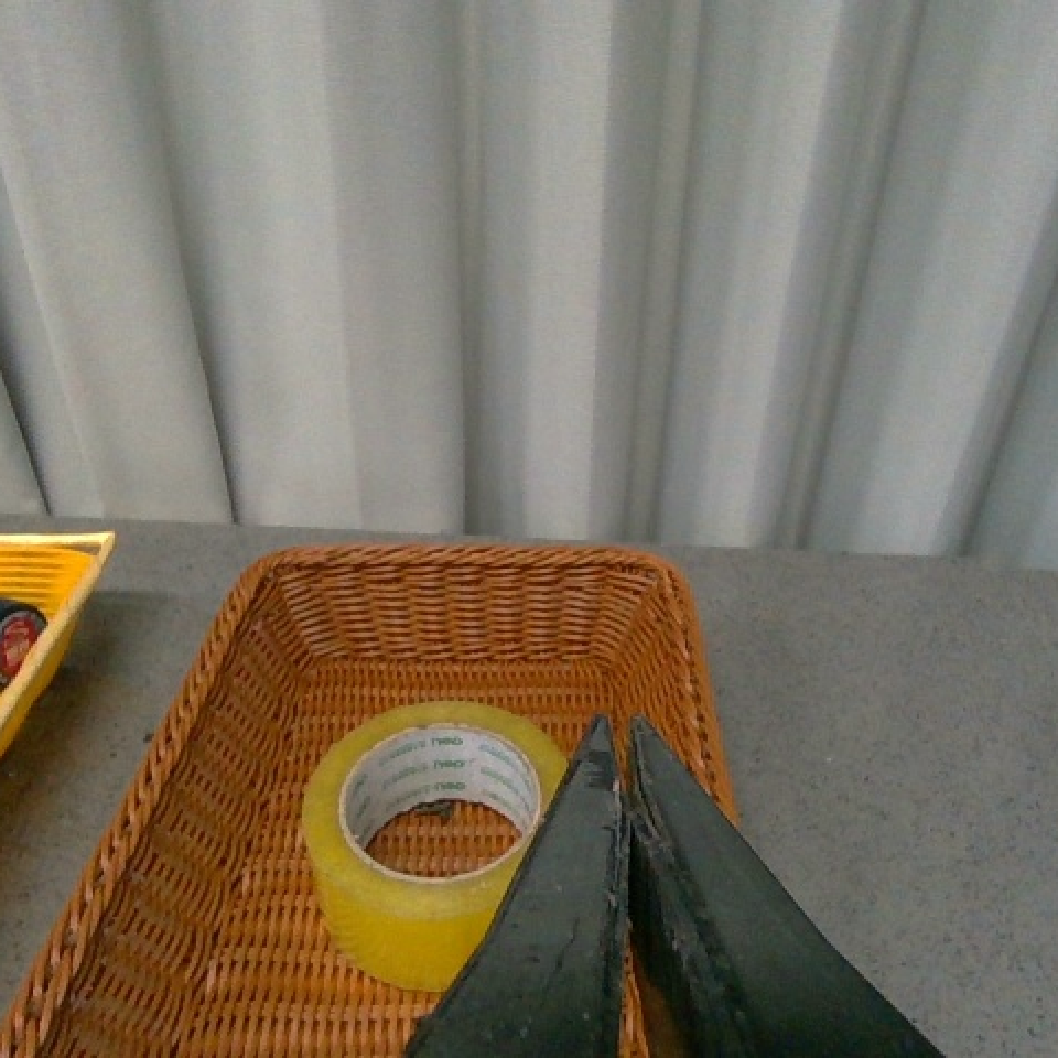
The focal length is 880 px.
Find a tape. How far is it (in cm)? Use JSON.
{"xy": [413, 931], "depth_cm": 31.1}
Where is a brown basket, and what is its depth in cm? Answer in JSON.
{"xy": [186, 946], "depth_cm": 33.9}
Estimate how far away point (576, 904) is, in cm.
6.9
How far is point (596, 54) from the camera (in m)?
0.465
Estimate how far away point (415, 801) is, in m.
0.408
